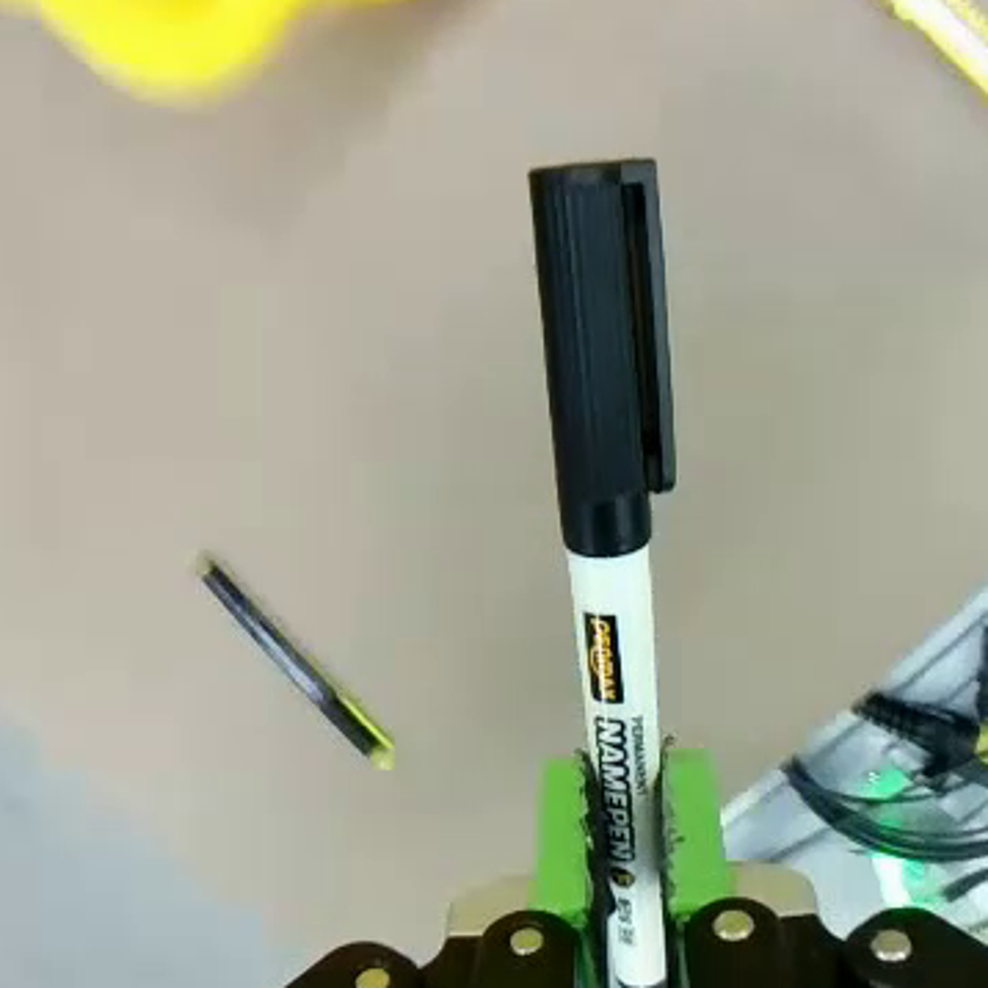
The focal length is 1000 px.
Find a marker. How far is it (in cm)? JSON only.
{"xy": [340, 710], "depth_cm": 47.7}
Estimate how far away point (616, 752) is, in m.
0.137
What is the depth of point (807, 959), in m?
0.103
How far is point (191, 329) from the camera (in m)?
0.417
